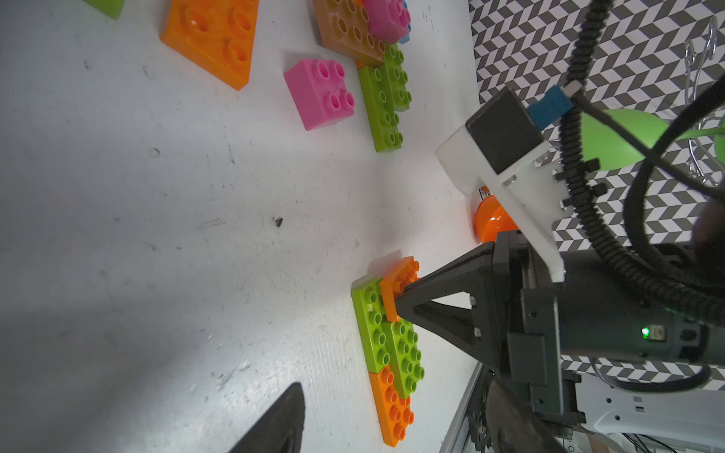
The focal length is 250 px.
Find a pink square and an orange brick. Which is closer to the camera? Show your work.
Pink square: pixel (323, 98), depth ~ 15.5 cm
Orange brick: pixel (210, 29), depth ~ 11.0 cm
Compare the depths: 11.0 < 15.5
Closer: orange brick
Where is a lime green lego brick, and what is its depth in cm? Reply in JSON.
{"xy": [383, 118], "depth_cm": 22.0}
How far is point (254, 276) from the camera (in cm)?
13.1
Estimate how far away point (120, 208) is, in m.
0.092
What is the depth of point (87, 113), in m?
0.087
